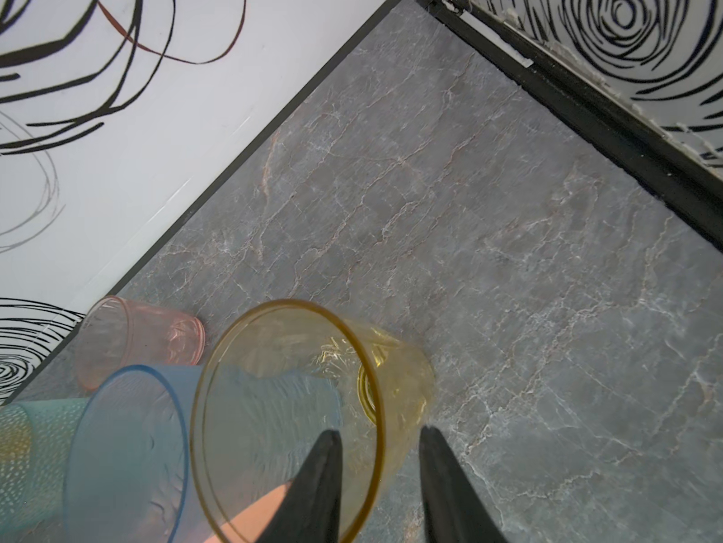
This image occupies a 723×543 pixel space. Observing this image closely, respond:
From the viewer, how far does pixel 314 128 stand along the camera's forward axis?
1.062ft

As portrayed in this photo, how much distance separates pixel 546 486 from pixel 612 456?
0.04 metres

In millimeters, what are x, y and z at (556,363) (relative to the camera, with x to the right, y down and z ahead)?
(127, 56, 190)

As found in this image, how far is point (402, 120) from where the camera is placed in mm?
279

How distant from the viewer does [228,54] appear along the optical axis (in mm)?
312

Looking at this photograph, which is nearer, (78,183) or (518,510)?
(518,510)

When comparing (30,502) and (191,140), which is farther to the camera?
(191,140)

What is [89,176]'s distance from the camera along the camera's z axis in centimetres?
33.9

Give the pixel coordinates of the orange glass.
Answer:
[292,371]

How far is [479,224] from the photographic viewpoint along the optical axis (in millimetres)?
229

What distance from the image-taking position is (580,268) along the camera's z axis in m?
0.20

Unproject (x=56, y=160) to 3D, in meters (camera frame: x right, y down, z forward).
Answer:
(-0.300, -0.103, 0.317)

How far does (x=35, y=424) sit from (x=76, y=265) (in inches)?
9.99

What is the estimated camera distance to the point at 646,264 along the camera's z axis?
0.18m

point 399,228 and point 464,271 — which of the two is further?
point 399,228

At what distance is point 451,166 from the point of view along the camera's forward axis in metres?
0.25

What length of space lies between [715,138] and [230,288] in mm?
416

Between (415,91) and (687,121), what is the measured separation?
206 mm
